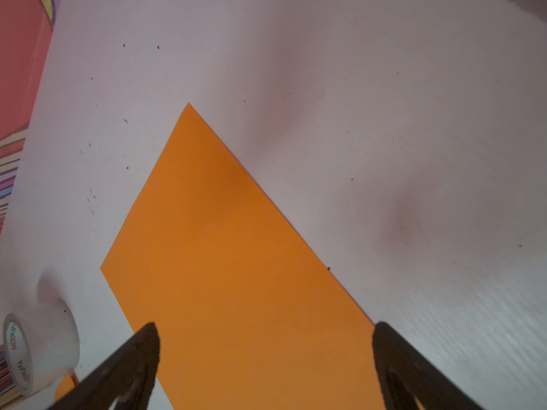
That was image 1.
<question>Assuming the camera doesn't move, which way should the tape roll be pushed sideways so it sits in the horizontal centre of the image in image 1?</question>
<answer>right</answer>
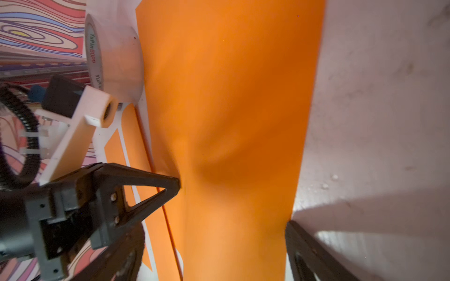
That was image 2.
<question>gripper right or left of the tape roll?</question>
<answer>right</answer>
